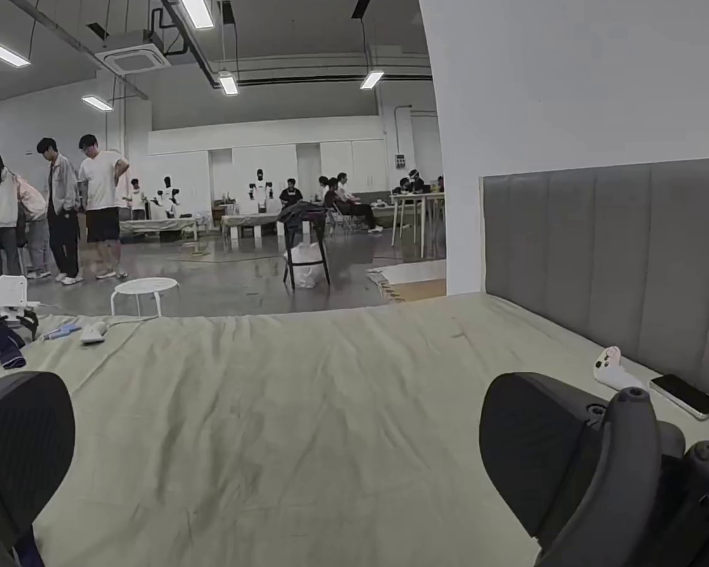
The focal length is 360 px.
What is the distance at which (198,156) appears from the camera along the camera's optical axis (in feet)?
21.618

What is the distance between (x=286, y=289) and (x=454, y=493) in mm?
3030

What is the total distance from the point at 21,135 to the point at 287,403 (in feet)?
31.484

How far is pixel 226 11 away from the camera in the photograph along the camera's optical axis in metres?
5.684

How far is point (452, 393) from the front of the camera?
62.4 centimetres

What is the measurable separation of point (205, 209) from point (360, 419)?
23.054 feet

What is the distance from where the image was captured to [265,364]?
2.453 ft

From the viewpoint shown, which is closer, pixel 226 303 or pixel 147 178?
pixel 226 303

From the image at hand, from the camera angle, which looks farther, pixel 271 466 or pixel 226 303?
pixel 226 303

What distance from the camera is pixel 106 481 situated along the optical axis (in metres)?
0.358

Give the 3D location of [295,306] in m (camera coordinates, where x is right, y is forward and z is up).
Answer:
(-0.454, 2.809, -0.184)

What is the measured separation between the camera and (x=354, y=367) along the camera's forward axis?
2.426ft

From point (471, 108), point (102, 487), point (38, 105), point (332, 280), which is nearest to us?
point (102, 487)

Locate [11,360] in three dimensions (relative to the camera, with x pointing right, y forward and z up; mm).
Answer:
(-745, 556, -228)

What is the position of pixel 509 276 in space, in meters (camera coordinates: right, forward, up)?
(0.471, 1.049, 0.004)

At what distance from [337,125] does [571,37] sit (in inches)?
279.37

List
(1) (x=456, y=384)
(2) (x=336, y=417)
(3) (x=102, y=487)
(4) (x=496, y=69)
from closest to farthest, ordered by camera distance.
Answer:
(3) (x=102, y=487), (2) (x=336, y=417), (1) (x=456, y=384), (4) (x=496, y=69)

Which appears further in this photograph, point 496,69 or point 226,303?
point 226,303

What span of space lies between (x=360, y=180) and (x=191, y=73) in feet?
14.970

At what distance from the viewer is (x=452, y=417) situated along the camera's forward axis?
55.6 centimetres

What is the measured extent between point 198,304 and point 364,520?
2.819 m

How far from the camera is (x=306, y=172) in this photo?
713.5 centimetres

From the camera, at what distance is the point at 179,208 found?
258.74 inches
